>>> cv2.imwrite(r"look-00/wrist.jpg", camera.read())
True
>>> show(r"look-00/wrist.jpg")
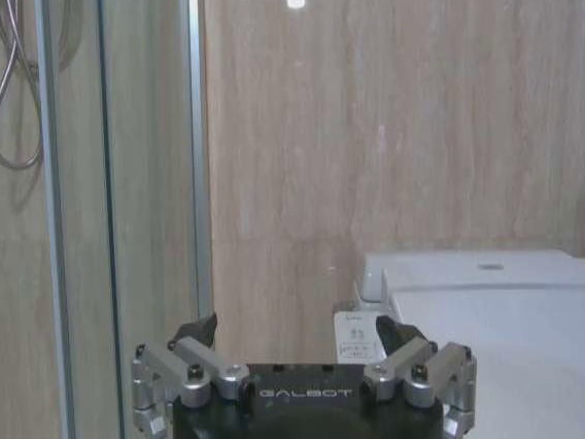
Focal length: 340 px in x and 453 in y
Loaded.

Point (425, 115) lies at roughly 78.1 cm from the camera.
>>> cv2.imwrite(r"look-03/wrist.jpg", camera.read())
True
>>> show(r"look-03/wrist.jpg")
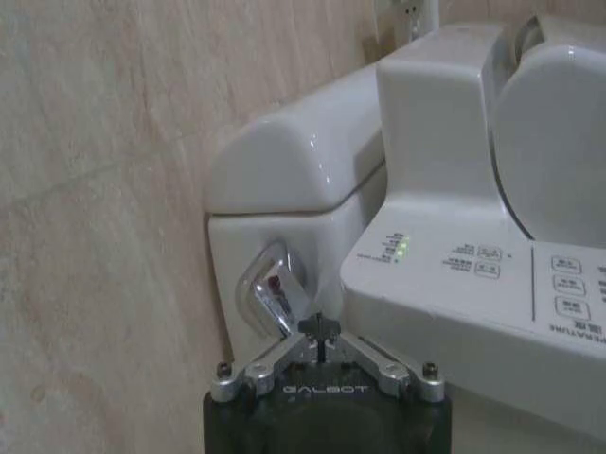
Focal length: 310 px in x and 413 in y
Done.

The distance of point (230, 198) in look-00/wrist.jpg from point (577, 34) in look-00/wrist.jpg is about 83.0 cm.
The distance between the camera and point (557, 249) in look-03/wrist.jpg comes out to 16.1 cm.
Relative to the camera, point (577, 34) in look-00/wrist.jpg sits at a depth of 75.1 cm.
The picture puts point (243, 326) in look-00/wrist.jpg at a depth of 83.5 cm.
